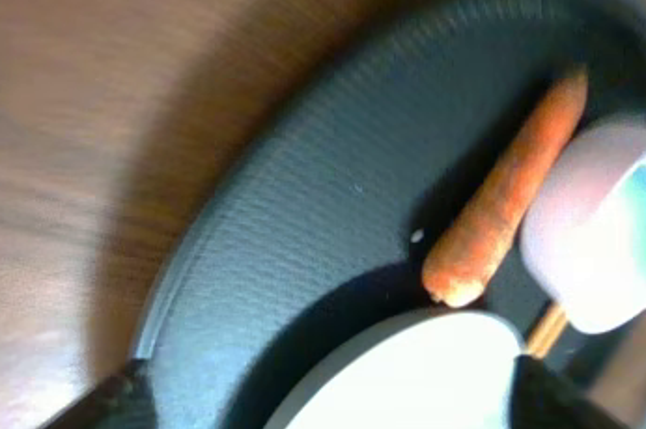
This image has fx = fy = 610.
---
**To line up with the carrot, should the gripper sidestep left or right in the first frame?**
Right

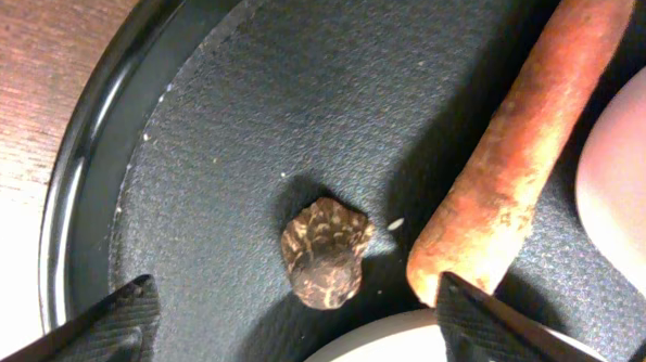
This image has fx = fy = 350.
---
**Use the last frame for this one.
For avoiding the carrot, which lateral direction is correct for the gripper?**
Left

